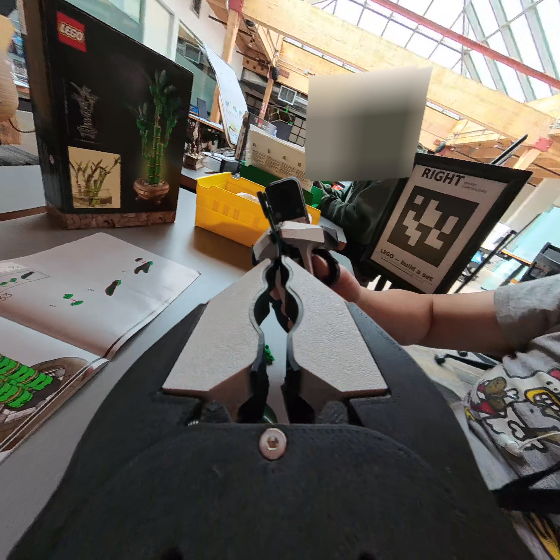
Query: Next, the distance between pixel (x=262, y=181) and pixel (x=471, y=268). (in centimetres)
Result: 476.6 cm.
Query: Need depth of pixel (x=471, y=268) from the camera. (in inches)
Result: 162.5 in.
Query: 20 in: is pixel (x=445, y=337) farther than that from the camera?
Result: No.
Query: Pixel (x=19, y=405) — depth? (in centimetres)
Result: 16.9 cm.
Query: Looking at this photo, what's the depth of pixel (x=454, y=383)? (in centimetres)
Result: 163.3 cm.
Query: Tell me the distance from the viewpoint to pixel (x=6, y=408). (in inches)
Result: 6.5 in.
